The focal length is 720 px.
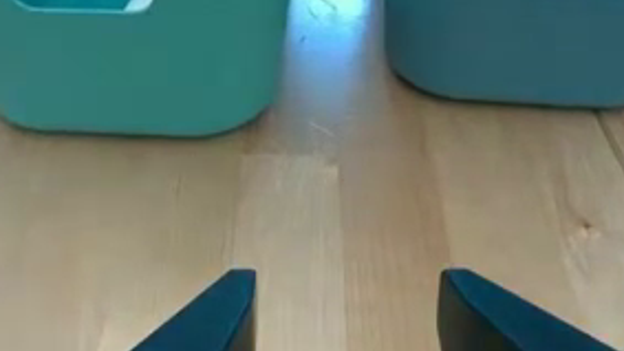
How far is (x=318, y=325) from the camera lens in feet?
0.930

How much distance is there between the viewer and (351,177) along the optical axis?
35.2 centimetres

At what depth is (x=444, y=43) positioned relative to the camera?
0.372m

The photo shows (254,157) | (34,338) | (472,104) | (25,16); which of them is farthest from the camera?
(472,104)

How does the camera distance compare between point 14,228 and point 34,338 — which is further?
point 14,228

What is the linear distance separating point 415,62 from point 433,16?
34 millimetres

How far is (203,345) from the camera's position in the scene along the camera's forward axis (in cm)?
7.8

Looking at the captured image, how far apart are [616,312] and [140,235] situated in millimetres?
204

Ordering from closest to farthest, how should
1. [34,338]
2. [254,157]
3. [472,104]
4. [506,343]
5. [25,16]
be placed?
[506,343] < [34,338] < [25,16] < [254,157] < [472,104]

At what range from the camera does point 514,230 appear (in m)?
0.328

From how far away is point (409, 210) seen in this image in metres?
0.336

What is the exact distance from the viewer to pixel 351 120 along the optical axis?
0.387 metres

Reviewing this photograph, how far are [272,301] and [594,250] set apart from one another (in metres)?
0.145

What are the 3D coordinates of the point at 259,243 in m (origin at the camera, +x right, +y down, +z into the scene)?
(-0.024, 0.030, 0.315)

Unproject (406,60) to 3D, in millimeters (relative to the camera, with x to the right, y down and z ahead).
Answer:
(52, -63, 396)

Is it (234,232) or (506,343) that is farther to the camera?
(234,232)

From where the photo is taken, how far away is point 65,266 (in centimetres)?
30.1

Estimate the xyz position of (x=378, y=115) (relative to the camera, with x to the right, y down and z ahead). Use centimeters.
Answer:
(3.6, -3.2, 39.1)

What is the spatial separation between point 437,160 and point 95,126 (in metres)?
0.173

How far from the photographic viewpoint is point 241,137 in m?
0.372

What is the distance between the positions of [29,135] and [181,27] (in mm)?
115

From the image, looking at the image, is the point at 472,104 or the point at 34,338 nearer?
the point at 34,338

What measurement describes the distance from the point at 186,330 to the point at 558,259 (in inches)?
10.42
